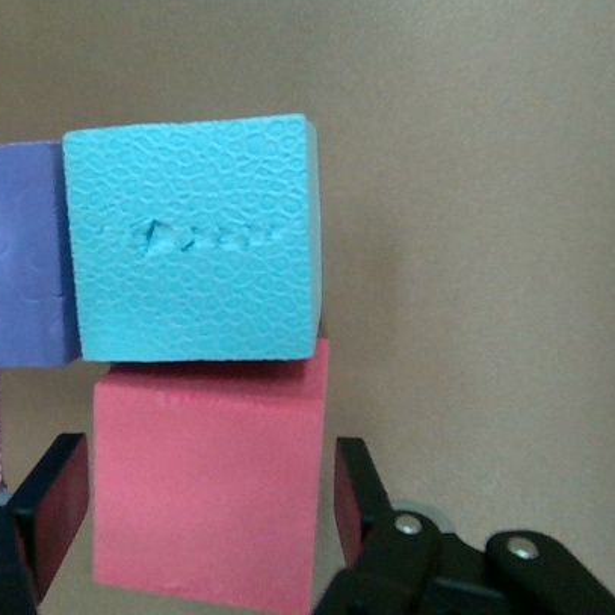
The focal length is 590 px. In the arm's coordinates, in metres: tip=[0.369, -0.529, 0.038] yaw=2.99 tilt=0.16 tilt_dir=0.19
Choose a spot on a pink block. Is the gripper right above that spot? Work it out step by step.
Pink block: at (207, 448)
Going straight down, the gripper lands at: (211, 480)
Error right in the image ≈ 0.003 m
Error up in the image ≈ 0.019 m
Image right, in the arm's axes = (cos(yaw), sin(yaw)) = (cos(2.99), sin(2.99)) = (-0.989, 0.151)
Image up, in the arm's axes = (-sin(yaw), cos(yaw)) = (-0.151, -0.989)
Move = error right × image right + error up × image up = 0.003 × (-0.989, 0.151) + 0.019 × (-0.151, -0.989) = (-0.006, -0.018) m
Target = tip + move = (0.369, -0.529) + (-0.006, -0.018) = (0.363, -0.547) m
Distance to move = √((-0.006)² + (-0.018)²) = 0.019 m
Lined up (within 0.02 m)? 0.019 < 0.02, so yes
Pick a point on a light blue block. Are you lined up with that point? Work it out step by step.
Light blue block: at (194, 218)
Going straight down, the gripper lands at: (211, 480)
Error right in the image ≈ 0.001 m
Error up in the image ≈ 0.074 m
Image right, in the arm's axes = (cos(yaw), sin(yaw)) = (cos(2.99), sin(2.99)) = (-0.989, 0.151)
Image up, in the arm's axes = (-sin(yaw), cos(yaw)) = (-0.151, -0.989)
Move = error right × image right + error up × image up = 0.001 × (-0.989, 0.151) + 0.074 × (-0.151, -0.989) = (-0.012, -0.073) m
Target = tip + move = (0.369, -0.529) + (-0.012, -0.073) = (0.357, -0.602) m
Distance to move = √((-0.012)² + (-0.073)²) = 0.074 m
Lined up (within 0.02 m)? 0.074 ≥ 0.02, so no
